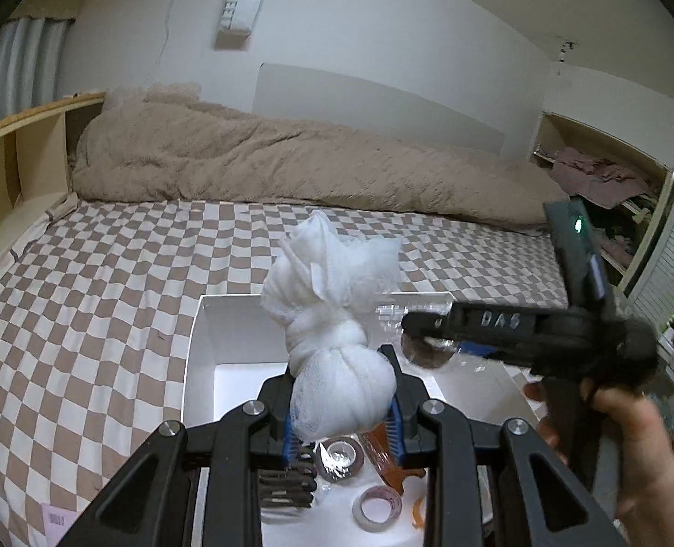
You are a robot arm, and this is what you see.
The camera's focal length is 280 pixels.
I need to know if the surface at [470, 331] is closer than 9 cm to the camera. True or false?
false

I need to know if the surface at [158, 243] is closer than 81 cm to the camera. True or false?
true

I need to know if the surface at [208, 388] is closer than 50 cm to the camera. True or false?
true

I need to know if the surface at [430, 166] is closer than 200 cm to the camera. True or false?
true

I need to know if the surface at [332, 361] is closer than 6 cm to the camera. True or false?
false

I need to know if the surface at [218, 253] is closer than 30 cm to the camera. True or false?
false

